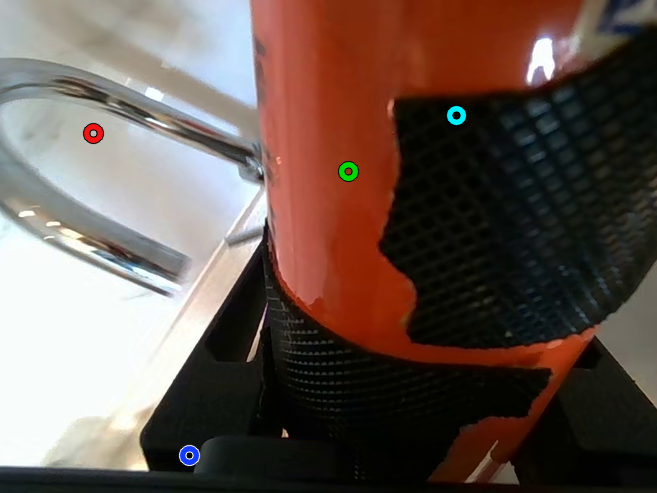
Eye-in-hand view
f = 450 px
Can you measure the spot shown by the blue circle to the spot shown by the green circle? 2.1 in.
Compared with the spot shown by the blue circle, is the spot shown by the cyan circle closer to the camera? Yes.
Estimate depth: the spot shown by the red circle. 16.5 in.
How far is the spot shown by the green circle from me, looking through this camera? 2.1 in.
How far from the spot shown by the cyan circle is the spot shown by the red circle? 17.6 in.
